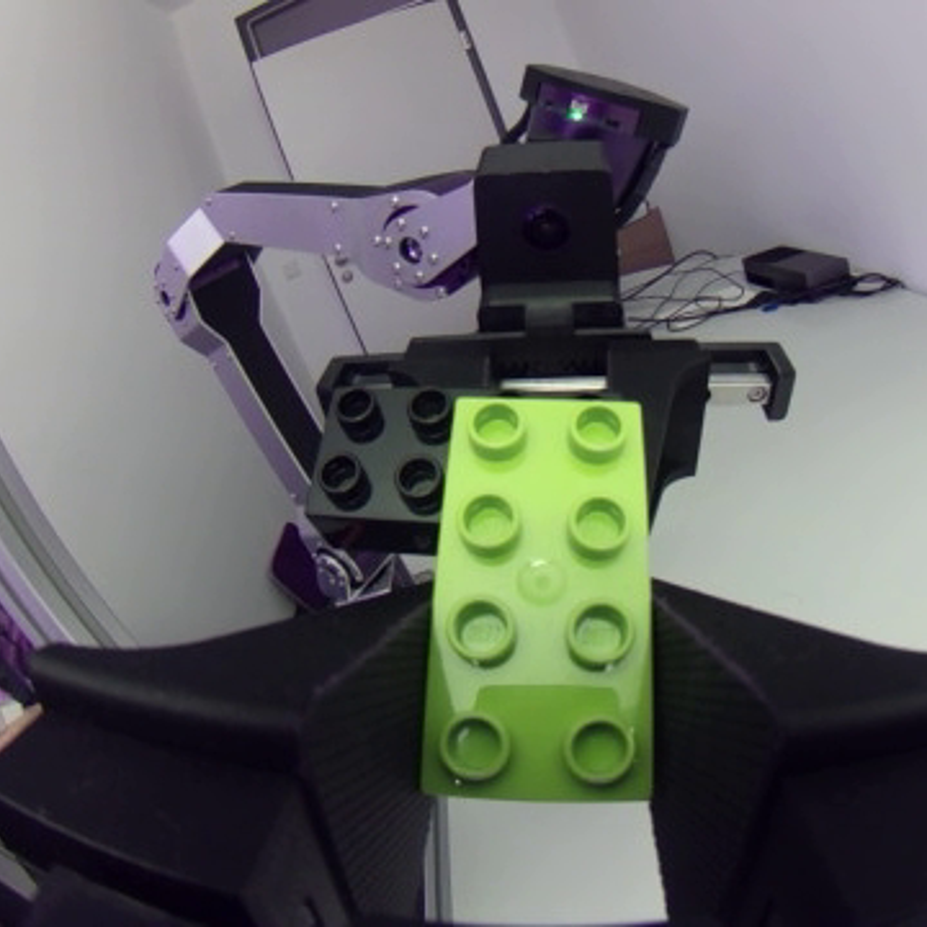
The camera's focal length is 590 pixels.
Measured side to side, is the green block near x=539, y=642 larger than 2 centimetres?
Yes
If I'm looking through this camera, how far away is the green block near x=539, y=642?
Roughly 8.7 centimetres
